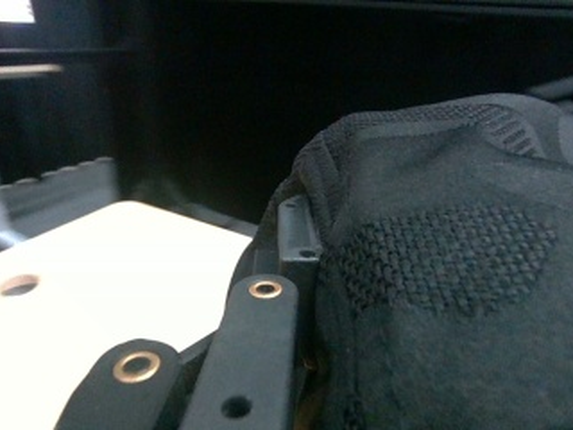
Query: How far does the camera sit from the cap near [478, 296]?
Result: 2.3 in
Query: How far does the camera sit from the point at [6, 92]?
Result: 73.5 in
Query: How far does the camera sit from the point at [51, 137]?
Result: 83.9 in
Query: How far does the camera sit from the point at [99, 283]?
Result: 18.0 in
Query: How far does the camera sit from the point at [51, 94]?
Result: 81.4 in
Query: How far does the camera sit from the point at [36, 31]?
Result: 48.2 in
